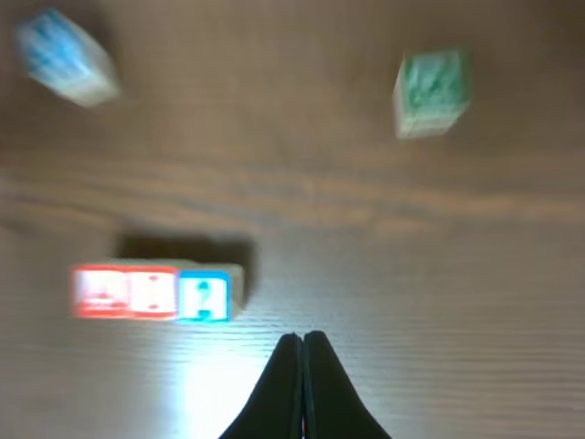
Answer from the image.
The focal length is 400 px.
Could you estimate how far pixel (581,340) is from the camera? [cm] A rough figure will do. Just the number.
22
Calculate the distance from pixel (545,224) to pixel (121,24). [cm] A rough figure will do. Just the number.
29
is pixel (545,224) closer than 9.3 cm to the camera
Answer yes or no.
No
How far is pixel (121,24) from me, looking through this camera? [cm] A rough figure will do. Just the number.
25
Estimate the distance from the camera to pixel (24,218). [cm] A rough figure will do. Just the number.
27
What is the Euclidean distance between pixel (24,218) and pixel (243,273)? [cm] A rough figure will do. Just the number.
16
